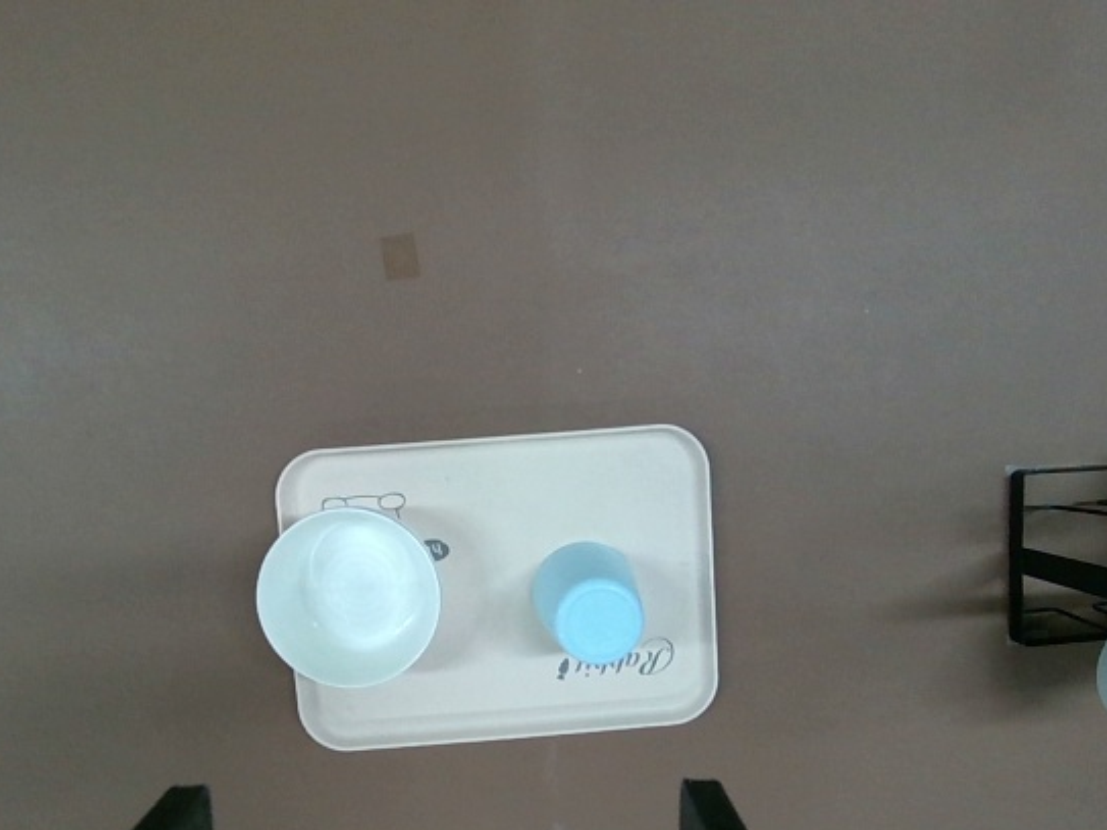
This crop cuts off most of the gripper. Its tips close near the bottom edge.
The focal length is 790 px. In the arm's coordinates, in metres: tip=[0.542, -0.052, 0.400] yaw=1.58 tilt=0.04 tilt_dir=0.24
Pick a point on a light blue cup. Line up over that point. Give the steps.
Light blue cup: pixel (586, 592)
Spot straight below the gripper: (480, 514)
Error right in the image ≈ 0.066 m
Error up in the image ≈ -0.038 m
Image right, in the arm's axes = (cos(yaw), sin(yaw)) = (cos(1.58), sin(1.58)) = (-0.009, 1.000)
Image up, in the arm's axes = (-sin(yaw), cos(yaw)) = (-1.000, -0.009)
Move = error right × image right + error up × image up = 0.066 × (-0.009, 1.000) + (-0.038) × (-1.000, -0.009) = (0.037, 0.066) m
Goal = tip + move = (0.542, -0.052) + (0.037, 0.066) = (0.579, 0.014) m
Distance to move = √(0.037² + 0.066²) = 0.076 m
Already lined up (within 0.02 m)? 0.076 ≥ 0.02, so no
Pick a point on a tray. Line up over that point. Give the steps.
Tray: pixel (490, 504)
Spot straight below the gripper: (480, 514)
Error right in the image ≈ 0.007 m
Error up in the image ≈ 0.006 m
Image right, in the arm's axes = (cos(yaw), sin(yaw)) = (cos(1.58), sin(1.58)) = (-0.009, 1.000)
Image up, in the arm's axes = (-sin(yaw), cos(yaw)) = (-1.000, -0.009)
Move = error right × image right + error up × image up = 0.007 × (-0.009, 1.000) + 0.006 × (-1.000, -0.009) = (-0.006, 0.007) m
Goal = tip + move = (0.542, -0.052) + (-0.006, 0.007) = (0.536, -0.045) m
Distance to move = √((-0.006)² + 0.007²) = 0.009 m
Already lined up (within 0.02 m)? 0.009 < 0.02, so yes
